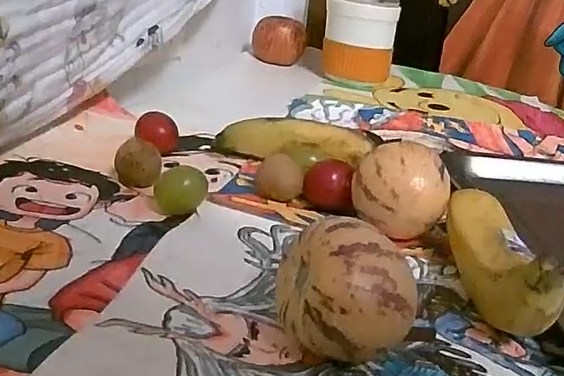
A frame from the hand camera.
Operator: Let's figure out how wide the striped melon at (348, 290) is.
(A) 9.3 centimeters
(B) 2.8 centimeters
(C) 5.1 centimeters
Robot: (C)
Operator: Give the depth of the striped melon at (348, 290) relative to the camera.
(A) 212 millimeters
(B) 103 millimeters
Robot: (A)
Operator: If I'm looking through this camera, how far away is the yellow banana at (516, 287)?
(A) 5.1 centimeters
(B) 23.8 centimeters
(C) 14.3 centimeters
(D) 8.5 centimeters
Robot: (B)
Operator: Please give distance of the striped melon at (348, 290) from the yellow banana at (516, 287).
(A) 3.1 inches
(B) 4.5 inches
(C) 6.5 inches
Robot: (A)
